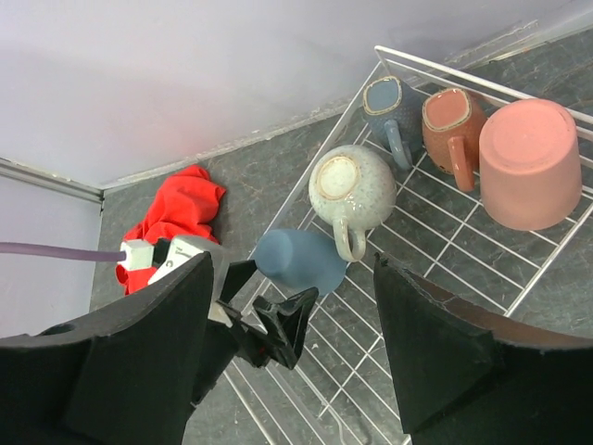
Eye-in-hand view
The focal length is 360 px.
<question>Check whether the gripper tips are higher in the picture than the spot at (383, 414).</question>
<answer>Yes.</answer>
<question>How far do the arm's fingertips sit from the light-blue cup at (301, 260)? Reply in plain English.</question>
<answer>Close to 23.7 centimetres.</answer>
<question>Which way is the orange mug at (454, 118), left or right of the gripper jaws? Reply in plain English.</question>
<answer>My answer: right.</answer>
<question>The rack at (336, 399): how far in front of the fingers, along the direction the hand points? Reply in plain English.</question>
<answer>Estimated 3.6 centimetres.</answer>
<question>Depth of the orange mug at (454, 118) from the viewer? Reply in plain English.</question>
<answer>About 33.4 centimetres from the camera.</answer>
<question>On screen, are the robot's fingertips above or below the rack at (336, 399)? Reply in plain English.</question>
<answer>In the shot, the robot's fingertips are above the rack at (336, 399).</answer>
